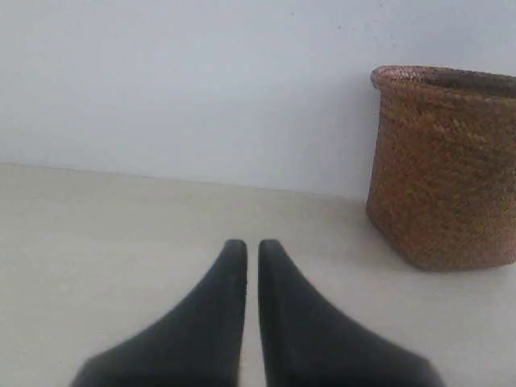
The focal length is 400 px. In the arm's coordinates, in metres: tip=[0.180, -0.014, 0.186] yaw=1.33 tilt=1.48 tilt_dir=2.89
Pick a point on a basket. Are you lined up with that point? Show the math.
Basket: at (443, 165)
Going straight down, the gripper lands: below the image
Error right in the image ≈ 0.218 m
Error up in the image ≈ 0.311 m
Image right, in the arm's axes = (cos(yaw), sin(yaw)) = (cos(1.33), sin(1.33)) = (0.238, 0.971)
Image up, in the arm's axes = (-sin(yaw), cos(yaw)) = (-0.971, 0.238)
Move = error right × image right + error up × image up = 0.218 × (0.238, 0.971) + 0.311 × (-0.971, 0.238) = (-0.250, 0.286) m
Target = tip + move = (0.180, -0.014) + (-0.250, 0.286) = (-0.070, 0.272) m
Distance to move = √((-0.250)² + 0.286²) = 0.380 m
Lined up (within 0.02 m)? 0.380 ≥ 0.02, so no
